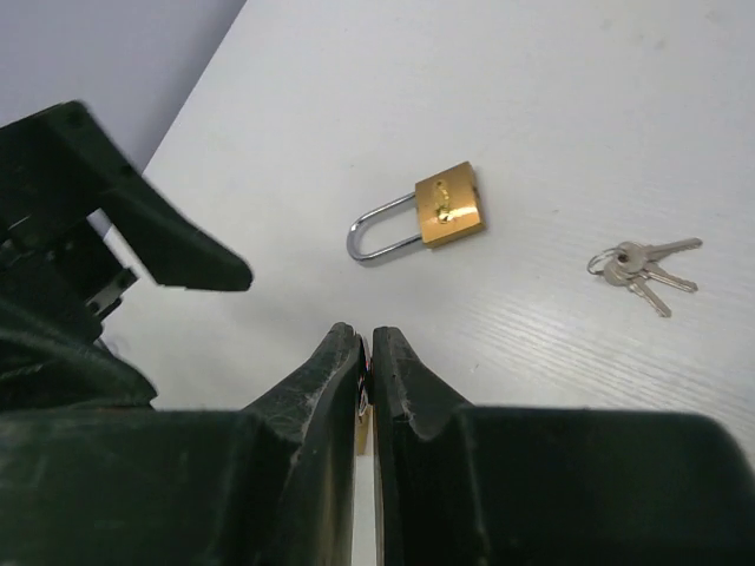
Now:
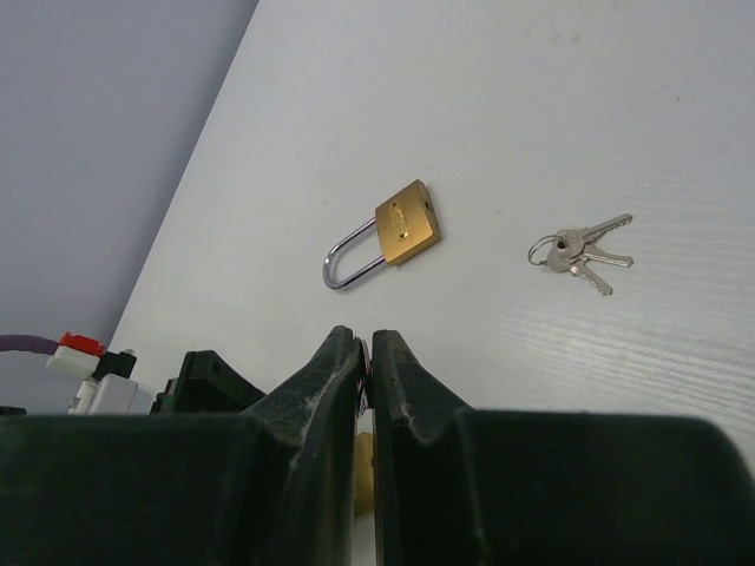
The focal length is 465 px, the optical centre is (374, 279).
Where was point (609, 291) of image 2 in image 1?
[667, 314]
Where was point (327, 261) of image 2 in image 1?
[353, 228]
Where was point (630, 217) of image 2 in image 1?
[700, 242]
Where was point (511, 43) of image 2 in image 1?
[587, 34]
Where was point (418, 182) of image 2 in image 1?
[467, 164]
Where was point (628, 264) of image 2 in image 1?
[691, 290]
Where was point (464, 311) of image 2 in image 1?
[504, 308]
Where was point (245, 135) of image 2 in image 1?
[264, 76]
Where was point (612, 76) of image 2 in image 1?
[698, 91]
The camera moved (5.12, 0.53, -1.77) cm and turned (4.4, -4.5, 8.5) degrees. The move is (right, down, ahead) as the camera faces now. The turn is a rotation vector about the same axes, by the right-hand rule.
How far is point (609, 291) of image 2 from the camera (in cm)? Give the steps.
Same point in image 1: (667, 314)
Lens distortion: small
With the camera's turn undone = (667, 314) rotated by (-4.4, 4.5, -8.5) degrees = (727, 304)
Parallax in x = 727 − 609 = 118 px
Pixels from centre = 727 − 374 = 353 px
Depth = (focal length × move right − pixels from centre × move ahead) ÷ parallax = (465 × 5.12 − 353 × (-1.77)) ÷ 118 = (2380.8 − (-624.81)) ÷ 118 = 3005.61 ÷ 118 = 25.5 cm
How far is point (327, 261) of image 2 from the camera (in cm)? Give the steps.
Same point in image 1: (353, 228)
Lens distortion: small
With the camera's turn undone = (353, 228) rotated by (-4.4, 4.5, -8.5) degrees = (385, 265)
Parallax in x = 385 − 327 = 58 px
Pixels from centre = 385 − 374 = 11 px
Depth = (focal length × move right − pixels from centre × move ahead) ÷ parallax = (465 × 5.12 − 11 × (-1.77)) ÷ 58 = (2380.8 − (-19.47)) ÷ 58 = 2400.27 ÷ 58 = 41.4 cm
